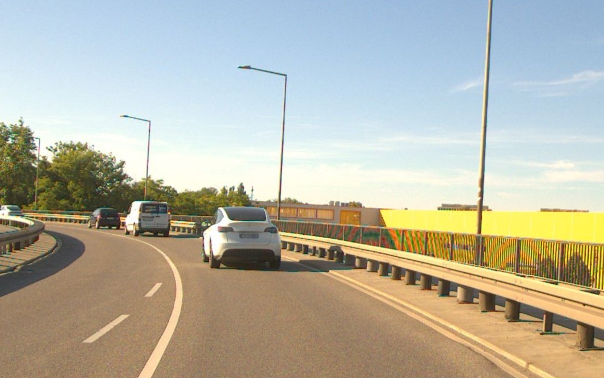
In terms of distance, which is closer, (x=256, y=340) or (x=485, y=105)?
(x=256, y=340)

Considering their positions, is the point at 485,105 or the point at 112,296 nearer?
the point at 112,296

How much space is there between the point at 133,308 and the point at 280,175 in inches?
1381

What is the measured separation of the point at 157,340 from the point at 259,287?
7.72 m

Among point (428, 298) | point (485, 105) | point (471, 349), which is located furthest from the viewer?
point (485, 105)

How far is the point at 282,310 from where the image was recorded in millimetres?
14147

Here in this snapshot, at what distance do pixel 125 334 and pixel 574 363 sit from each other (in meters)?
5.52

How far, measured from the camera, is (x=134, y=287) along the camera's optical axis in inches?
726

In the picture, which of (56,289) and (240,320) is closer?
(240,320)

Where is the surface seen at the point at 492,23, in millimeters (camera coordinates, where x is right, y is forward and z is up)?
(5057, 24234, 4180)

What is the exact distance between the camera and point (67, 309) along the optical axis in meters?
14.5

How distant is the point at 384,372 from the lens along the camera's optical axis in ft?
28.6

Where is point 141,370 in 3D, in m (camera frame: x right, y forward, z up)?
(-1.51, 8.69, -1.64)

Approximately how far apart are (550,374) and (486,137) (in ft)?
52.9

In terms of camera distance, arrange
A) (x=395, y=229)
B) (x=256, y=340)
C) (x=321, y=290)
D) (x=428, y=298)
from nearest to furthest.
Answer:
(x=256, y=340) → (x=428, y=298) → (x=321, y=290) → (x=395, y=229)

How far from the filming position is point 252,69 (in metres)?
49.0

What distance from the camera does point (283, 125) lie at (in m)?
49.4

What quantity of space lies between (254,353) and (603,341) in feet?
12.6

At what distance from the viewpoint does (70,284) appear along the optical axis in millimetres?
19117

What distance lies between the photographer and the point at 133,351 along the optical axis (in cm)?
1003

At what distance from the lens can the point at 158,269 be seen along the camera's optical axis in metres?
24.1

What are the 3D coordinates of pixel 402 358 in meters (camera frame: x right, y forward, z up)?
(1.05, 9.48, -1.69)

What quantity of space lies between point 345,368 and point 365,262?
50.7 ft
